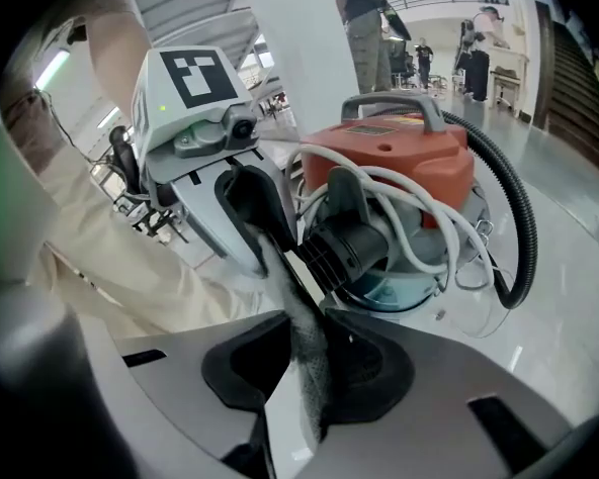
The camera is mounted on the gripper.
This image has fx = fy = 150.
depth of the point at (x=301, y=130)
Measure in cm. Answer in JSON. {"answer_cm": 65.2}
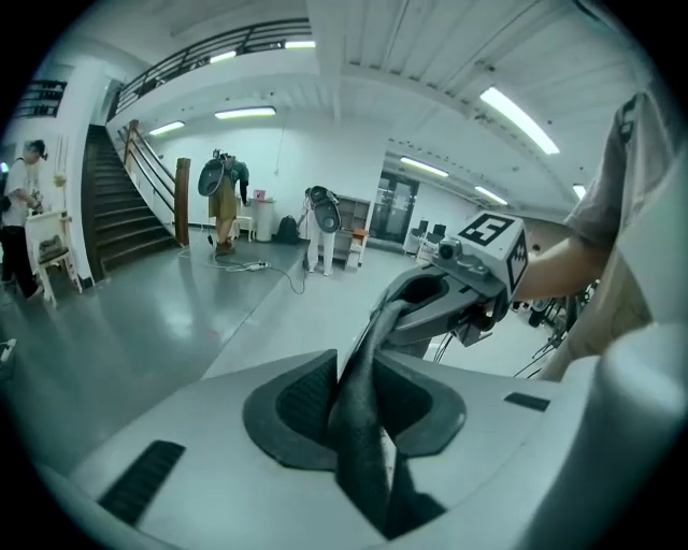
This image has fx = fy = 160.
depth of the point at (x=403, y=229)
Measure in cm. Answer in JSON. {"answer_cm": 563.4}
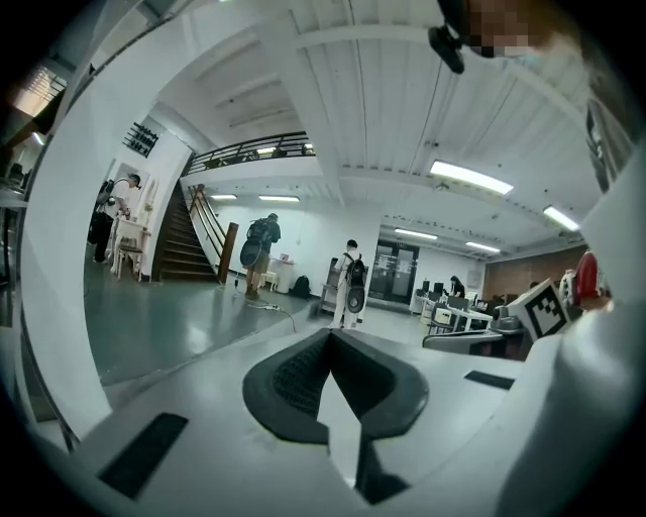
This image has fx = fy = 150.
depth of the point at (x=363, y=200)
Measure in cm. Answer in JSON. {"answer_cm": 353.6}
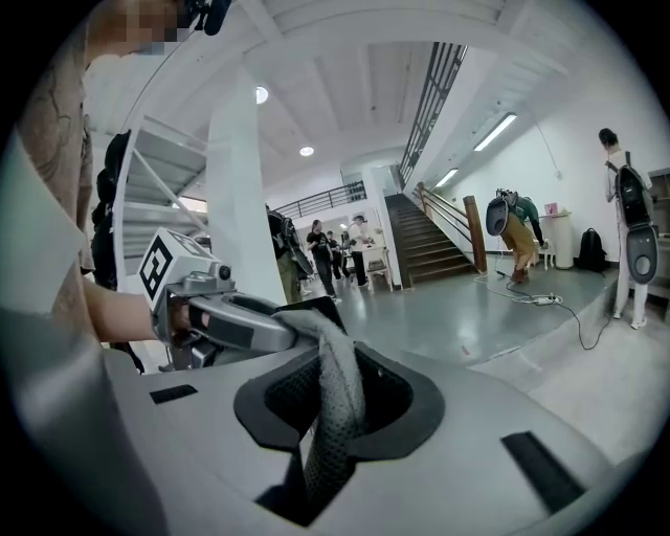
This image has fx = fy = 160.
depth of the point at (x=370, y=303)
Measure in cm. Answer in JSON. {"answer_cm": 216.9}
